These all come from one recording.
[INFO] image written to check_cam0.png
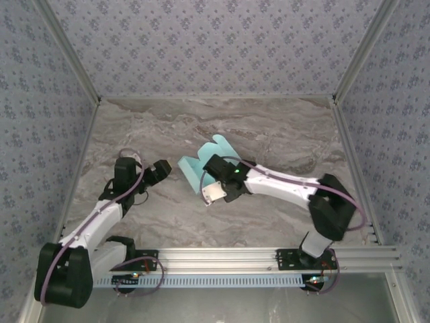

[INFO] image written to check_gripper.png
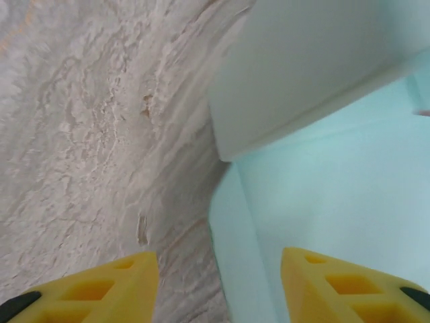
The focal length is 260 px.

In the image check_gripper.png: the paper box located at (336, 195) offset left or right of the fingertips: right by 9.1 cm
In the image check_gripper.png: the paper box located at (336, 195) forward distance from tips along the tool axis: 9.9 cm
